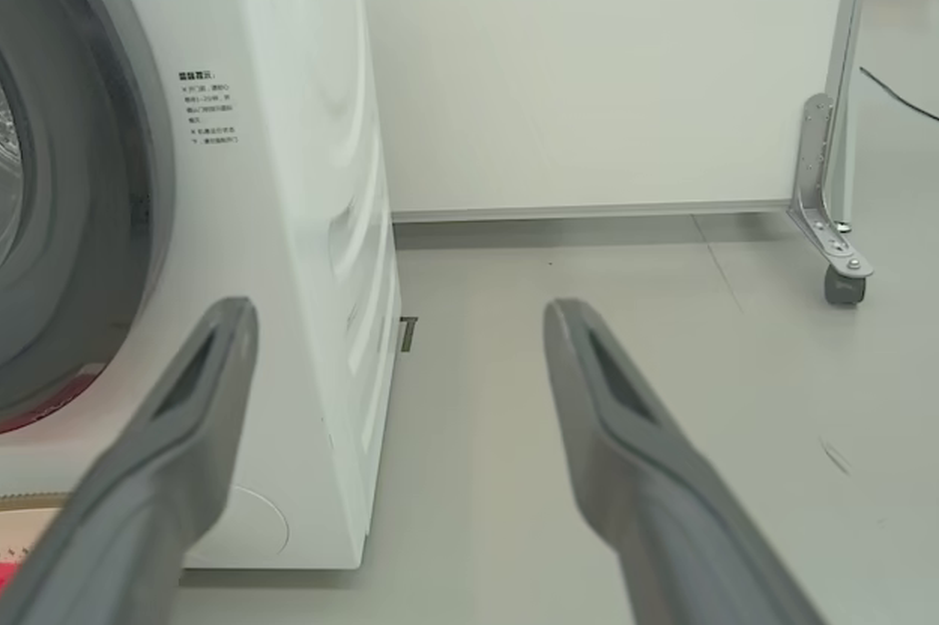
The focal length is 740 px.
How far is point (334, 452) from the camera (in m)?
0.598
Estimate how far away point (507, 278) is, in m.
1.148
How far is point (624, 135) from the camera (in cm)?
106.1
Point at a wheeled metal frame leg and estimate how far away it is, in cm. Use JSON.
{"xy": [848, 271], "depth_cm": 94.0}
